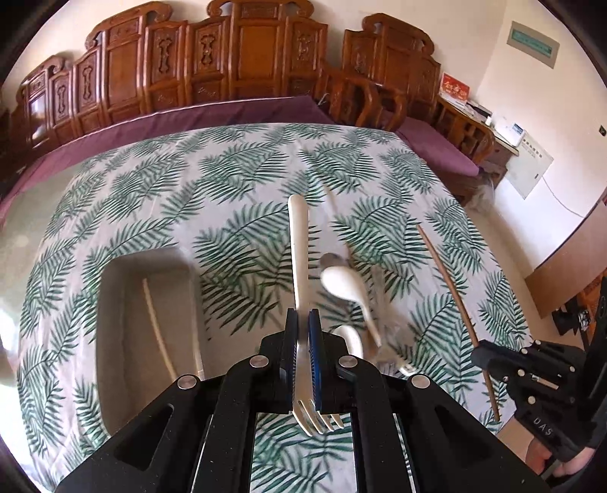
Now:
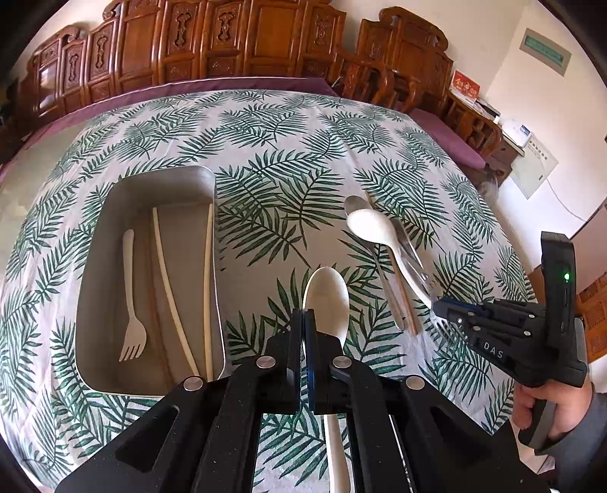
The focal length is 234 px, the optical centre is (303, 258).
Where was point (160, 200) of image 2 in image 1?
[149, 272]
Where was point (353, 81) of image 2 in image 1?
[338, 99]
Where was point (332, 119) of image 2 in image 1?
[313, 154]
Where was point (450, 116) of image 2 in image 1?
[441, 123]
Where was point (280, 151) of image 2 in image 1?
[257, 204]
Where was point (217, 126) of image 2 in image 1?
[197, 177]
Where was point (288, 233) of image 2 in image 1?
[265, 300]
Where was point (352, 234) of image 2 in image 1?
[326, 293]
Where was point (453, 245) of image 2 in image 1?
[433, 286]
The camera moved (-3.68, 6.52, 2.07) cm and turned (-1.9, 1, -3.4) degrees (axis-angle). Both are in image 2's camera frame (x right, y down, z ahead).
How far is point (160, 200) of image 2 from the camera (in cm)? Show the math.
Match in image 1: (149, 272)
Lens distortion: too large to triangulate
Depth ≈ 22.7 cm
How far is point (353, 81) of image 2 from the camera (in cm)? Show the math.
Match in image 1: (338, 99)
Lens distortion: too large to triangulate
Depth ≈ 76.3 cm
